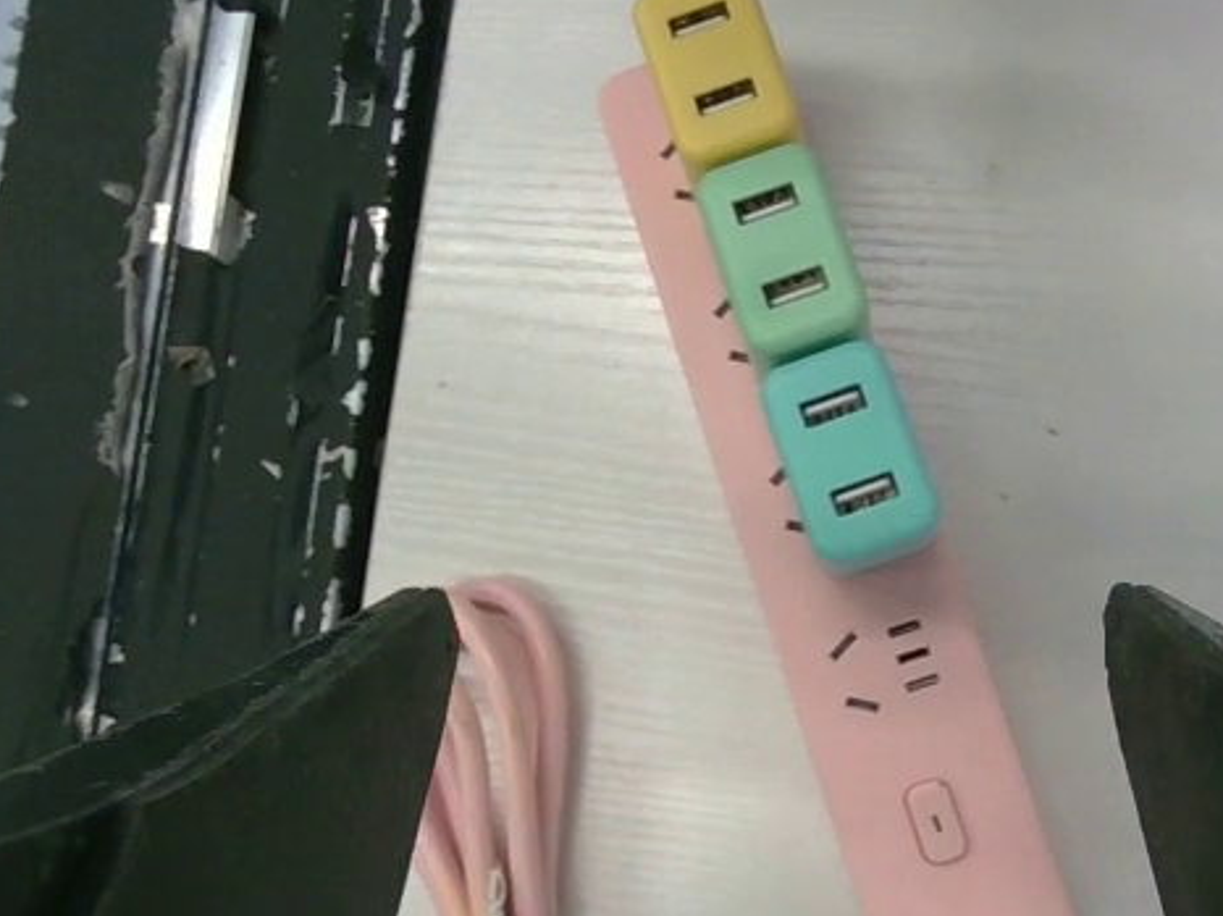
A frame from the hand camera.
What would you say the width of the teal plug seen at (856,468) is? -> 1.0 inches
The teal plug seen at (856,468), length end to end? -> 1.6 inches
